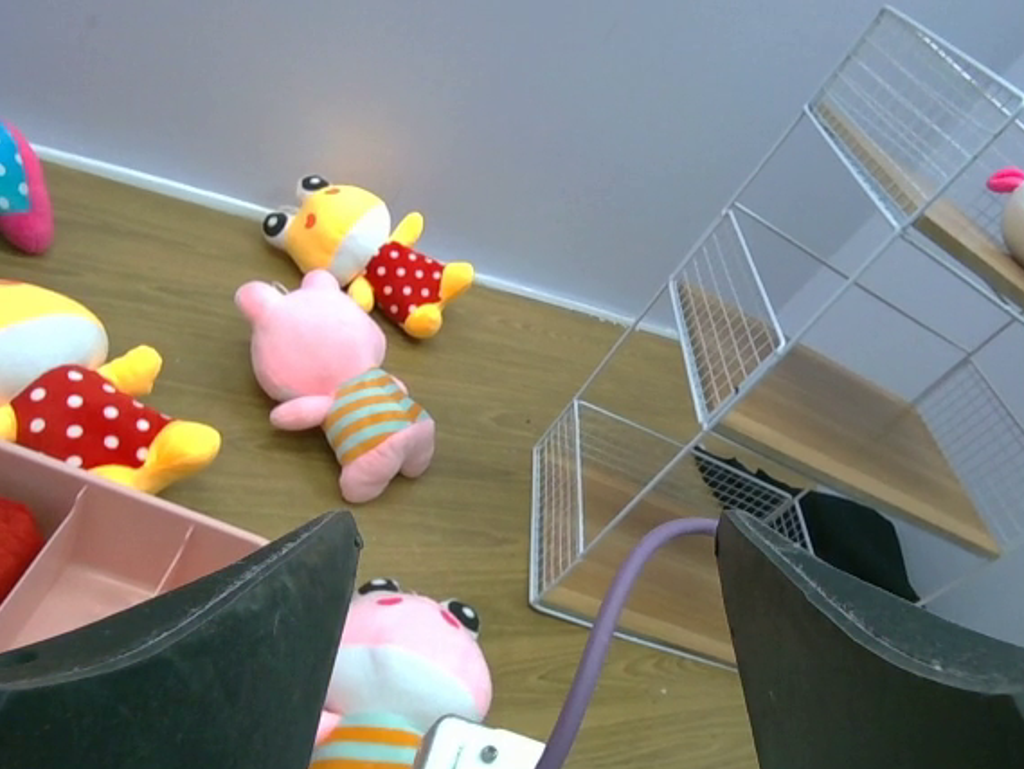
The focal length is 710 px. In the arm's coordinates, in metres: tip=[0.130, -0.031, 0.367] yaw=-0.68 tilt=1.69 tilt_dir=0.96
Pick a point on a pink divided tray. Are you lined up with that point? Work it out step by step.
Pink divided tray: at (119, 548)
Spot straight below the gripper: below the picture
Gap right in the picture ≈ -0.113 m
Gap up in the picture ≈ 0.171 m
Picture right, in the arm's axes = (cos(yaw), sin(yaw)) = (cos(-0.68), sin(-0.68)) = (0.778, -0.629)
Picture up, in the arm's axes = (-sin(yaw), cos(yaw)) = (0.629, 0.778)
Move = gap right · picture right + gap up · picture up = -0.113 · (0.778, -0.629) + 0.171 · (0.629, 0.778) = (0.020, 0.204) m
Target = tip + move = (0.130, -0.031) + (0.020, 0.204) = (0.150, 0.173) m
Length of the move = √(0.020² + 0.204²) = 0.205 m
Lined up (within 0.02 m)? 0.205 ≥ 0.02, so no
